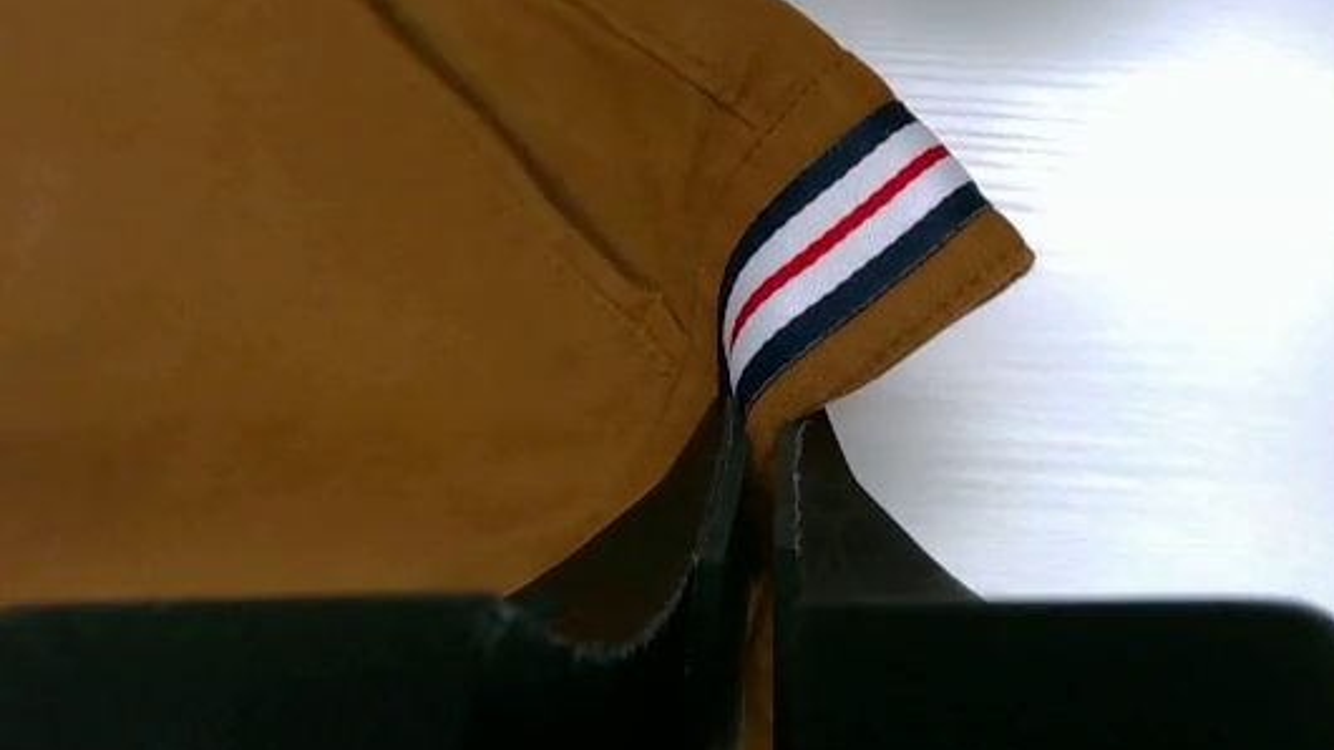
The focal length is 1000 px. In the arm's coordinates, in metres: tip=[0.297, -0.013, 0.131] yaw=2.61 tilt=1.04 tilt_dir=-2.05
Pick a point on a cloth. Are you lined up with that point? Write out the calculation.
Cloth: at (421, 179)
Going straight down, the gripper lands at: (832, 431)
Gap right in the image ≈ -0.089 m
Gap up in the image ≈ 0.056 m
Image right, in the arm's axes = (cos(yaw), sin(yaw)) = (cos(2.61), sin(2.61)) = (-0.862, 0.507)
Image up, in the arm's axes = (-sin(yaw), cos(yaw)) = (-0.507, -0.862)
Move = gap right · image right + gap up · image up = -0.089 · (-0.862, 0.507) + 0.056 · (-0.507, -0.862) = (0.048, -0.093) m
Goal = tip + move = (0.297, -0.013) + (0.048, -0.093) = (0.345, -0.106) m
Length of the move = √(0.048² + (-0.093)²) = 0.105 m
Lined up (within 0.02 m)? 0.105 ≥ 0.02, so no
